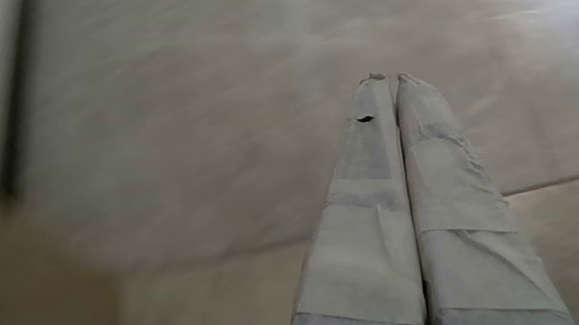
1. What's the range from the camera to the spot at pixel (x=20, y=243)?
54.5 cm.
2. is the spot at pixel (x=574, y=149) nearer to camera compared to the spot at pixel (x=310, y=78)
Yes.
3. How far away from the viewer does the spot at pixel (x=531, y=117) sit?
79.3 cm.
4. quick check: the spot at pixel (x=526, y=67) or the spot at pixel (x=71, y=308) closer to cam?
The spot at pixel (x=71, y=308).
5. depth from camera for the spot at pixel (x=456, y=48)
86.6 cm.
